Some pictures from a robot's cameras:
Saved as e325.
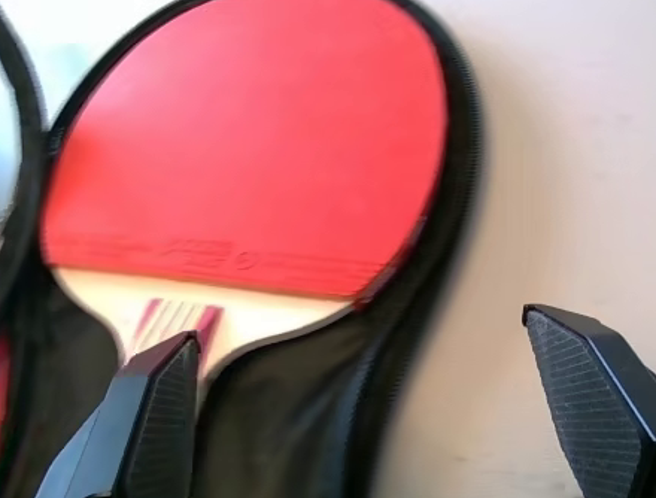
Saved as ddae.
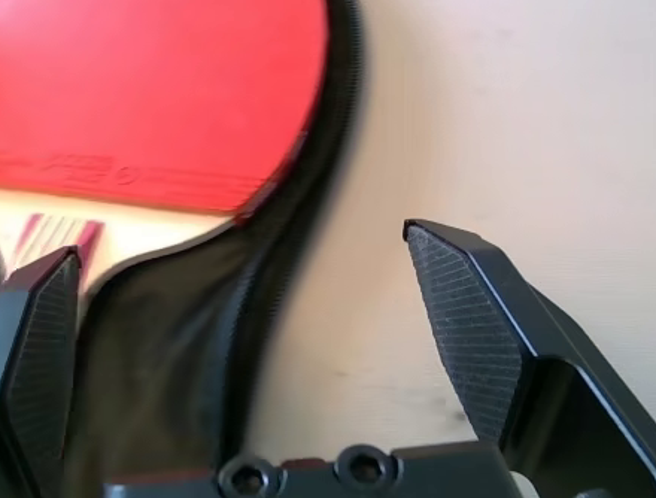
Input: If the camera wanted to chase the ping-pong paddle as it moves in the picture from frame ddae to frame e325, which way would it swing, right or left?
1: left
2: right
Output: 2: right
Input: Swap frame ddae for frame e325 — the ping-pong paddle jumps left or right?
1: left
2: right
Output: 2: right
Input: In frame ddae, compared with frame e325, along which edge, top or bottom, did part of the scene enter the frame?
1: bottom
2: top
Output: 1: bottom
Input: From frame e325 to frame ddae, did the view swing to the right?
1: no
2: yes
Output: 2: yes
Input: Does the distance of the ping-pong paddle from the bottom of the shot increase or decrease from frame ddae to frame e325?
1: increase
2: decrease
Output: 2: decrease
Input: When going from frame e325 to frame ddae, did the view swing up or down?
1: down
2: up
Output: 1: down
